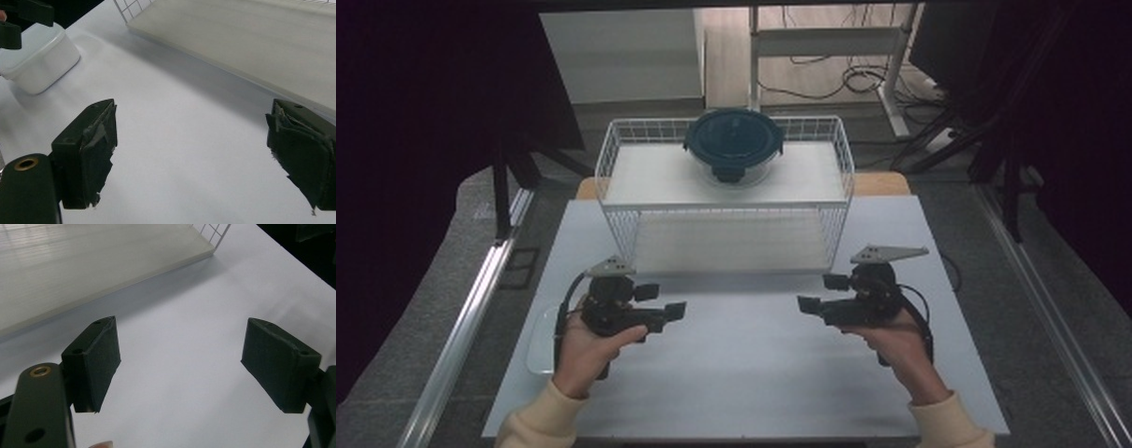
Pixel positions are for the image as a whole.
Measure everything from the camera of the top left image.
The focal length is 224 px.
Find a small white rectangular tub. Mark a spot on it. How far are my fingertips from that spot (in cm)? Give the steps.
Where the fingertips would meet: pixel (191, 113), depth ~ 11.2 cm
Small white rectangular tub: pixel (35, 59), depth ~ 35.4 cm
Ahead = object depth - fingertip depth = 35.4 - 11.2 = 24.2 cm
Right of the fingertips ~ -22.8 cm
Down from the fingertips ~ -7.2 cm
Straight-line distance = sqrt(ahead**2 + right**2 + down**2) = sqrt(24.2**2 + (-22.8)**2 + (-7.2)**2) = 34.0 cm
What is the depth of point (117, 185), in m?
0.247
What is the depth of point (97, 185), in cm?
7.6
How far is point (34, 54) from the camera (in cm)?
35.3
